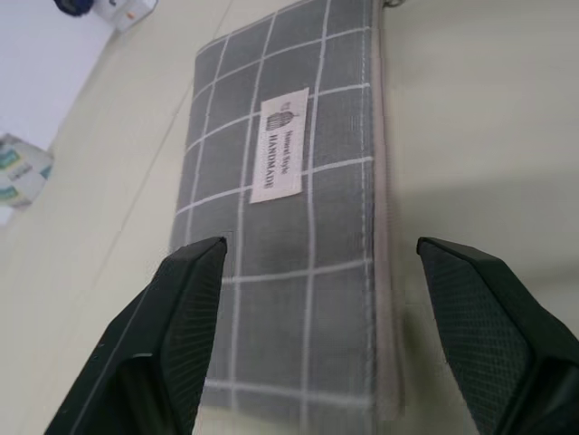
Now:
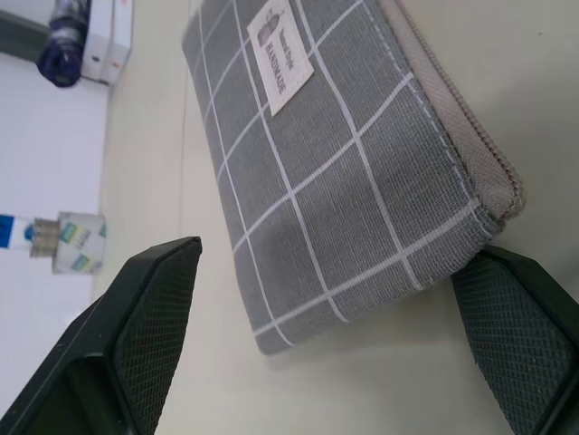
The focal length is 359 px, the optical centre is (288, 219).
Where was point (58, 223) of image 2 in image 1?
[1, 145]
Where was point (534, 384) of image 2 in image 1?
on the gripper
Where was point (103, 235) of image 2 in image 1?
[45, 176]
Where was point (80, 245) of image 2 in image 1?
[15, 177]
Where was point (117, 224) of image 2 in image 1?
[63, 174]
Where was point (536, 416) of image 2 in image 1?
on the gripper
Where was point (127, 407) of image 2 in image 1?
on the gripper
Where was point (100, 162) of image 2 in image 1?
[73, 99]
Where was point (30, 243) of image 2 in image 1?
out of view
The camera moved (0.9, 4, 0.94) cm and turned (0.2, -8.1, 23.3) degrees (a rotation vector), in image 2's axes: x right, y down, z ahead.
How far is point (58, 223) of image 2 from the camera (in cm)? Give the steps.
Same point in image 1: (1, 145)
Lens distortion: small
With the camera's turn undone = (1, 145) rotated by (-0.2, 8.1, -23.3) degrees = (70, 252)
Shift in y = 252 - 223 = 29 px
Pixels from centre = 252 - 219 = 33 px
Depth = (focal length * move down - pixels from centre * move ahead) / shift = (359 * 4 - 33 * 0.94) / 29 = (1436 - 31.02) / 29 = 1404.98 / 29 = 48.4 cm
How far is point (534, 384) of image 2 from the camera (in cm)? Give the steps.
Same point in image 1: it moves with the camera, so can't triangulate
Depth by eye ~ 6.5 cm
